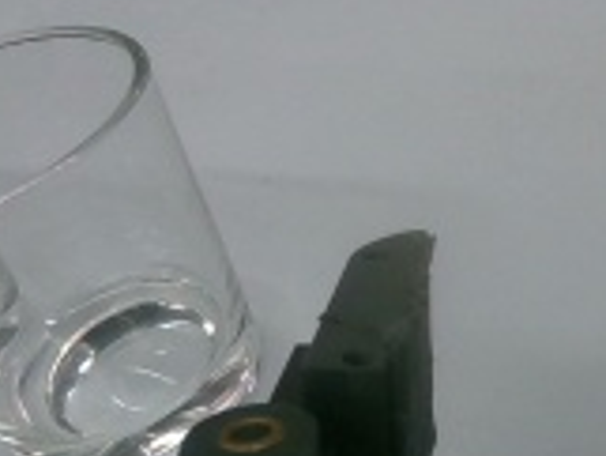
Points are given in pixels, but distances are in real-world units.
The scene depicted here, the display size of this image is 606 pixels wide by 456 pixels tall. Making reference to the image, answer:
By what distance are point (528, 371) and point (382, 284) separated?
11.3 cm

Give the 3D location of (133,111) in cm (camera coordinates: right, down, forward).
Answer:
(-3.0, -2.1, 16.2)

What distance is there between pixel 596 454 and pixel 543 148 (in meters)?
0.114

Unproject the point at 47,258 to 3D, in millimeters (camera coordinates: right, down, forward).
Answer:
(-44, 6, 160)

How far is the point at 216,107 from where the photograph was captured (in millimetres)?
331

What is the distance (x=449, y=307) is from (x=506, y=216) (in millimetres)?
38

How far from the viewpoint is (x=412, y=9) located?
1.144ft

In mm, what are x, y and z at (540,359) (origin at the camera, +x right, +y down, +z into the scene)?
(58, 32, 194)

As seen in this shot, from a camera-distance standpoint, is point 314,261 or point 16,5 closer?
point 314,261

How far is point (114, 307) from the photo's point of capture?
17.5 cm

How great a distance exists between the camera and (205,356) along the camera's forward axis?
0.644 feet

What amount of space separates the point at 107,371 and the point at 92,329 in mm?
12

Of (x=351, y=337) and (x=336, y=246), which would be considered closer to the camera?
(x=351, y=337)

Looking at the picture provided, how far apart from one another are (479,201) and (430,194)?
17 mm

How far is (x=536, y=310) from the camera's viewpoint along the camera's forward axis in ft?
0.674

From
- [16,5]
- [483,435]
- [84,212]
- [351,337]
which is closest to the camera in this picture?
[351,337]

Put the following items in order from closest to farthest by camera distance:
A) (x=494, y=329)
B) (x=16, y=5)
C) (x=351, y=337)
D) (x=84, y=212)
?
(x=351, y=337) < (x=84, y=212) < (x=494, y=329) < (x=16, y=5)

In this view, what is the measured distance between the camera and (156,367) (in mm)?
188

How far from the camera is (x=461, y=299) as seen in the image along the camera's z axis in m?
0.217

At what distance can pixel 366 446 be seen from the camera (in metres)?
0.077

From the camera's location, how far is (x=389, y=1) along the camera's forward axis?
0.361m

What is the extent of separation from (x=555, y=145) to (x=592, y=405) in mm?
102

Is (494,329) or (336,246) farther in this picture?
(336,246)
